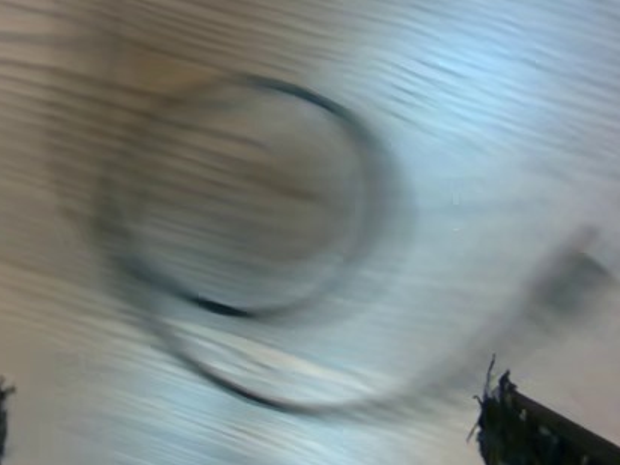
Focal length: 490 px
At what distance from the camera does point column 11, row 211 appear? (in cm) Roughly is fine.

I'd say 22 cm.

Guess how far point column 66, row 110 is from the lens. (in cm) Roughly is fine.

That's 21 cm.

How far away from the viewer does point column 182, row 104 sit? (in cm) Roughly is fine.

Maybe 21 cm.

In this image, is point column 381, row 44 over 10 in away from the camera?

No.

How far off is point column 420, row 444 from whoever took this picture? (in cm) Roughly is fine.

Approximately 27 cm.

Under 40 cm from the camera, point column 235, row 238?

Yes.

